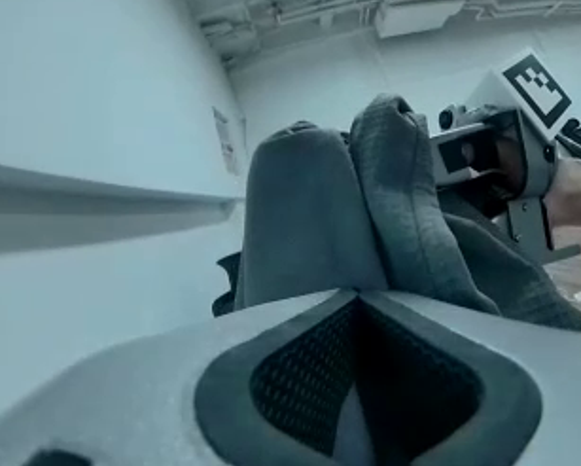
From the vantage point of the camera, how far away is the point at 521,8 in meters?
1.990

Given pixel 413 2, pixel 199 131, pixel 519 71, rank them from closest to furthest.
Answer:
pixel 519 71 < pixel 199 131 < pixel 413 2

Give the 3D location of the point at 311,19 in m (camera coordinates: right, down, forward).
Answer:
(0.140, -2.291, 2.568)

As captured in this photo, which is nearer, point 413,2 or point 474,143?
point 474,143

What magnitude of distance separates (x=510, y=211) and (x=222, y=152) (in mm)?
2096

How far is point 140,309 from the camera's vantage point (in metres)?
1.052

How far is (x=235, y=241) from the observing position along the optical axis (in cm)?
226.9

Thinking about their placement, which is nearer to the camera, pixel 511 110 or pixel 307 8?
pixel 511 110

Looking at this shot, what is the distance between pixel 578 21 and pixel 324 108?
435.1 centimetres

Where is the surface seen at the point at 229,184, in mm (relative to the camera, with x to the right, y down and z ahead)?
(-437, -332, 2067)

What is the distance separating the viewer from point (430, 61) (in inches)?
101.42

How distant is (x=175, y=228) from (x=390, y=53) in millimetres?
2799

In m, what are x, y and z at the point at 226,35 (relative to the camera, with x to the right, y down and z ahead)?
(-0.673, -1.755, 2.249)

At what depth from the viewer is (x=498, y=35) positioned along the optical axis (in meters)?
2.415

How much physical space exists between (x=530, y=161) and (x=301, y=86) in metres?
3.008

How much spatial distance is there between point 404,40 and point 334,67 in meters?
0.921

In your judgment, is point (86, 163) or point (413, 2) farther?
point (413, 2)

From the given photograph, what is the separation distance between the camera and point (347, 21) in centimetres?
256.9

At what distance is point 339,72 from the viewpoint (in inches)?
106.11

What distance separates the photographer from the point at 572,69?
2.303 m

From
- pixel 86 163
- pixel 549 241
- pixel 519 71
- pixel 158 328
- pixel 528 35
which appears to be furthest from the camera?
pixel 528 35

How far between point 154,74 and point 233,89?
1789 mm

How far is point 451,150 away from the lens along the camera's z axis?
0.480 ft
